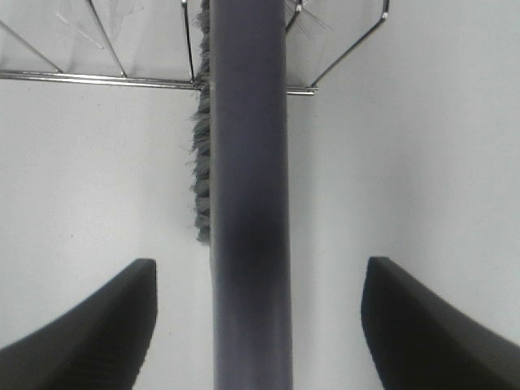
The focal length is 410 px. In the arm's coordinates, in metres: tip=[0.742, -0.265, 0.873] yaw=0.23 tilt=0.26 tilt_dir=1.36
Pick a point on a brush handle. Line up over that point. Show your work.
Brush handle: pixel (249, 219)
Spot straight below the gripper: (250, 258)
Error right in the picture ≈ -0.001 m
Error up in the picture ≈ 0.014 m
Picture right, in the arm's axes = (cos(yaw), sin(yaw)) = (cos(0.23), sin(0.23)) = (0.974, 0.228)
Picture up, in the arm's axes = (-sin(yaw), cos(yaw)) = (-0.228, 0.974)
Move = error right × picture right + error up × picture up = -0.001 × (0.974, 0.228) + 0.014 × (-0.228, 0.974) = (-0.004, 0.013) m
Target = tip + move = (0.742, -0.265) + (-0.004, 0.013) = (0.738, -0.252) m
Length of the move = √((-0.004)² + 0.013²) = 0.014 m
Lined up to begin with (within 0.02 m)? 0.014 < 0.02, so yes
